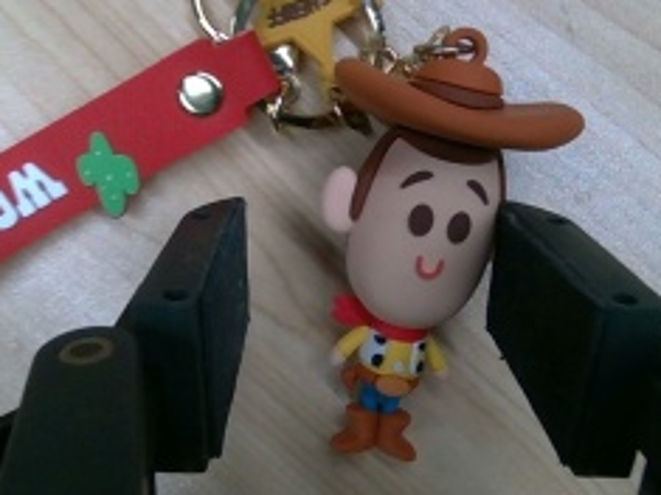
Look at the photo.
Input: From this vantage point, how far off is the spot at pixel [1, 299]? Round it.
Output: About 5 inches
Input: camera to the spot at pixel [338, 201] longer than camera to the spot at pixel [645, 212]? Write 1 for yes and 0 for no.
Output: 0
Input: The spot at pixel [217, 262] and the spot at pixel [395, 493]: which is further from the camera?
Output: The spot at pixel [395, 493]
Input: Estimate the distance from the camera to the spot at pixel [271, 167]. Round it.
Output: About 5 inches
